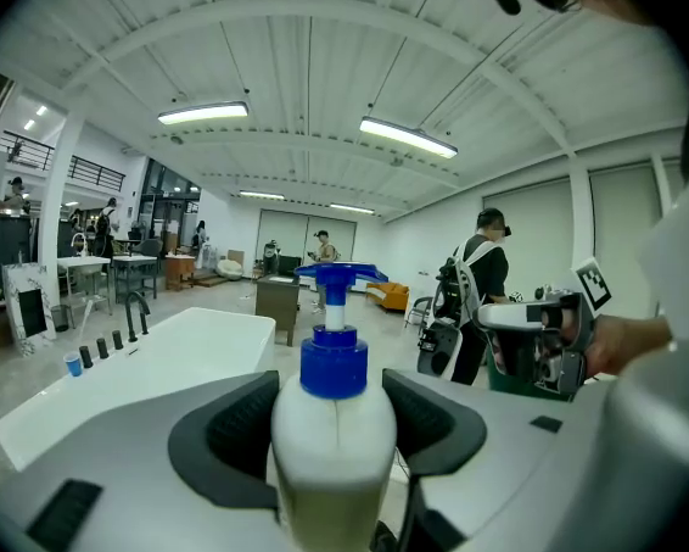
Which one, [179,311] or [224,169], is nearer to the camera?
[179,311]

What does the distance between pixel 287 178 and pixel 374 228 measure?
3.224m

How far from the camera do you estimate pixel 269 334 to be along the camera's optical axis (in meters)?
1.119

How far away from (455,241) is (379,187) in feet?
6.866

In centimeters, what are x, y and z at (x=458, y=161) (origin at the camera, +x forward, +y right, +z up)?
(240.3, 180.3, 178.4)

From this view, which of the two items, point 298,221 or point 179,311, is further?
point 298,221

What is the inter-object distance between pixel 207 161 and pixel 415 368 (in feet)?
17.407

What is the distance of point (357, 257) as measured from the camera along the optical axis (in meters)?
6.186

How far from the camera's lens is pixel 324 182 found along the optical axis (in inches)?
161.99

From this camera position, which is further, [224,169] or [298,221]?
[298,221]

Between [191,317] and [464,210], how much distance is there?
429.0cm

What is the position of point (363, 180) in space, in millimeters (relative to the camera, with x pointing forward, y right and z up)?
(3856, 442, 2118)

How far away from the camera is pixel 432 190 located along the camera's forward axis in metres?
3.722

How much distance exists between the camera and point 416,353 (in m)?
2.390

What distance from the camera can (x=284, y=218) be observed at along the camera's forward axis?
555.7 centimetres

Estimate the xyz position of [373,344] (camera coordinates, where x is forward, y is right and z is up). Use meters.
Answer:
(2.550, 0.420, -0.981)

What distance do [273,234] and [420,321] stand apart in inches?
193.44

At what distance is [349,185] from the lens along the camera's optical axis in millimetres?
4186

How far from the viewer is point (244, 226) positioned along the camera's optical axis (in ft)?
17.554

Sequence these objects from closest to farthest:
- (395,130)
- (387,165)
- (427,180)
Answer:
(395,130) < (387,165) < (427,180)

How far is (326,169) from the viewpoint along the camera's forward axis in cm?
347.1

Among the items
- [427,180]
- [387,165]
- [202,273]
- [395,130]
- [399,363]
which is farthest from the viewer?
[202,273]

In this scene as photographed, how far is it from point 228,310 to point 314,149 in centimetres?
309.3
